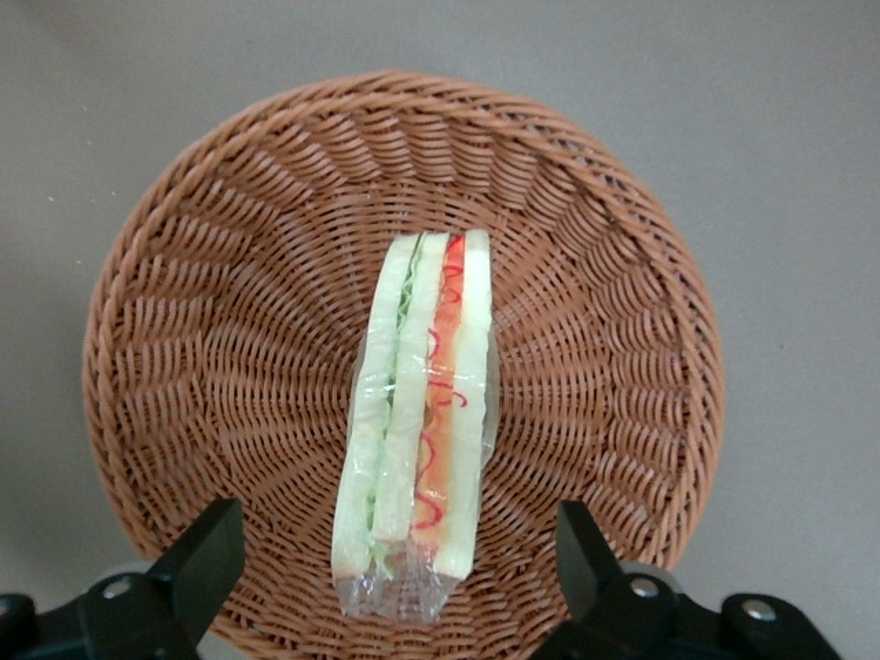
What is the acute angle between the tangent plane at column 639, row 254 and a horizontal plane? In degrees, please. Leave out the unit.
67
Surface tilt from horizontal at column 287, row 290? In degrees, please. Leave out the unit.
3
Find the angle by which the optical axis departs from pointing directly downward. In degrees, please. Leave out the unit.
8
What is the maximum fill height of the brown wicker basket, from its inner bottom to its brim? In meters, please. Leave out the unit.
0.045
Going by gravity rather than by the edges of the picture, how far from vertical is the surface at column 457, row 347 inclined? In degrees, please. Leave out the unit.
56
